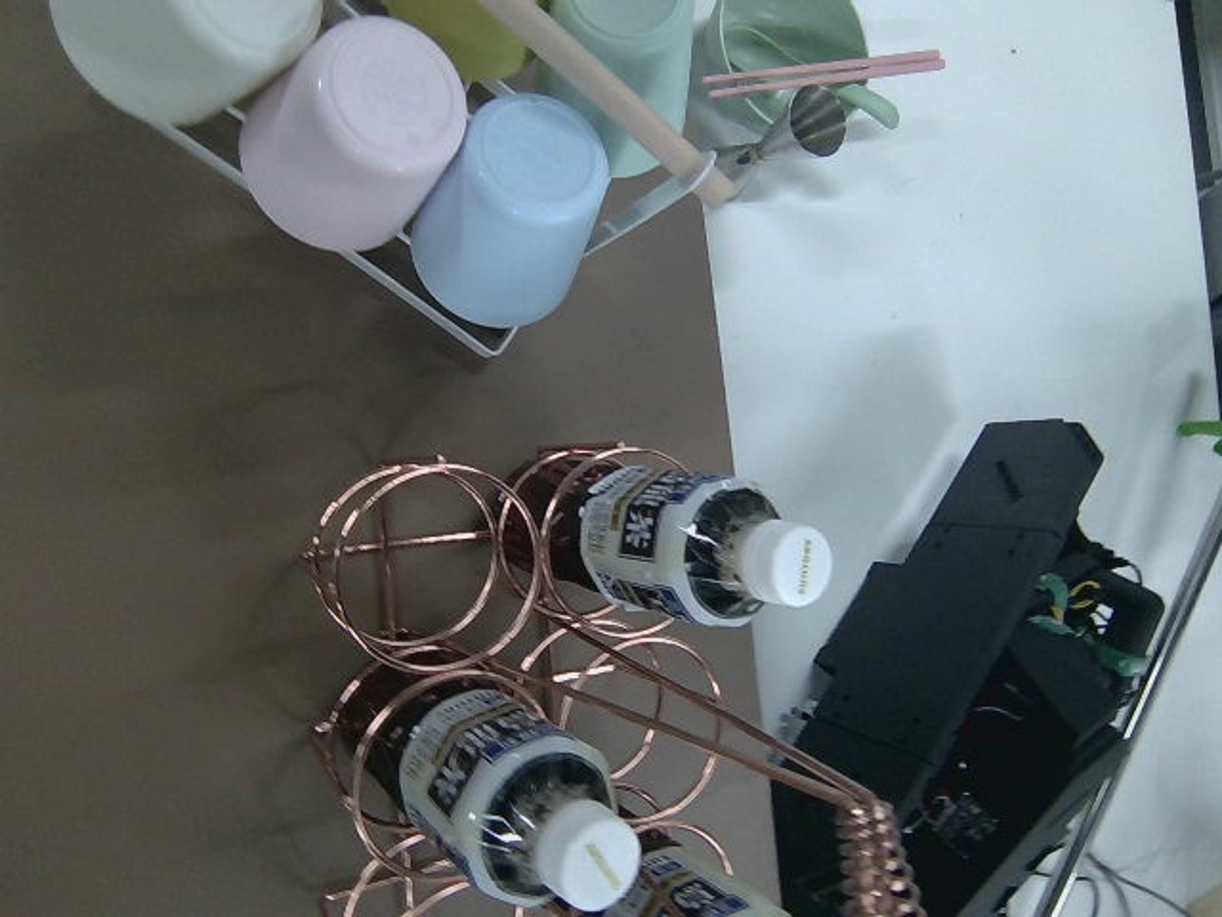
**Who is nearer to the camera, the tea seen at [669, 547] or the basket seen at [541, 650]?**
The tea

**will need to grip the tea seen at [669, 547], how wide is it
A rough figure will do. Don't use digits.**
Fifty-seven millimetres

**What is the Euclidean distance between the basket seen at [541, 650] and the tea seen at [669, 547]? A rough figure will do. Don't use digits.**
One hundred seventy-one millimetres

